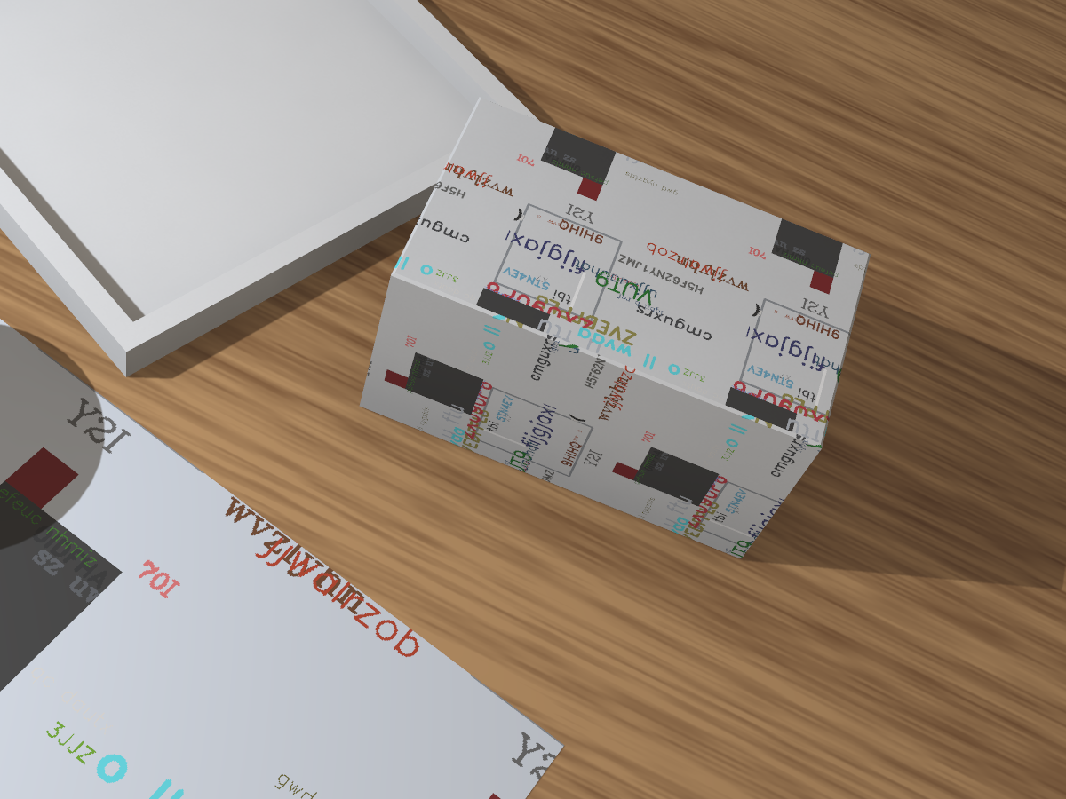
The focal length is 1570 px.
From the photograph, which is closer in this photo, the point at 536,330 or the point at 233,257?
the point at 536,330

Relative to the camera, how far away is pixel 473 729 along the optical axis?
432 millimetres

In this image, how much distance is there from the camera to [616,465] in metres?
0.462

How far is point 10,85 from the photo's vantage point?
51.4cm

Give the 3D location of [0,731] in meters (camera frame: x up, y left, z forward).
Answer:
(-0.086, 0.137, 0.404)

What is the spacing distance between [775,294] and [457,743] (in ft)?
0.511

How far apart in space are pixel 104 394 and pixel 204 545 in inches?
2.28

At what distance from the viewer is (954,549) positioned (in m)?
0.501

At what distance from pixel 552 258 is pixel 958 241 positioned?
0.204m

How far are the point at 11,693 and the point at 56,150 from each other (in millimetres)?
184

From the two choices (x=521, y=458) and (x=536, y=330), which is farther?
(x=521, y=458)

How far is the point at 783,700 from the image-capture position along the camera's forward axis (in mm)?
458

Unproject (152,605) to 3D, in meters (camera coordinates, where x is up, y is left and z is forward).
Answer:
(-0.057, 0.105, 0.431)

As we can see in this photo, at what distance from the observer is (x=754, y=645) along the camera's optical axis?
46.6 centimetres

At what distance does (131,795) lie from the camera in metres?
0.403

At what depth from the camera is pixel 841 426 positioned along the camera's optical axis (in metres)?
0.518

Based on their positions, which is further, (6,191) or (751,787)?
(6,191)
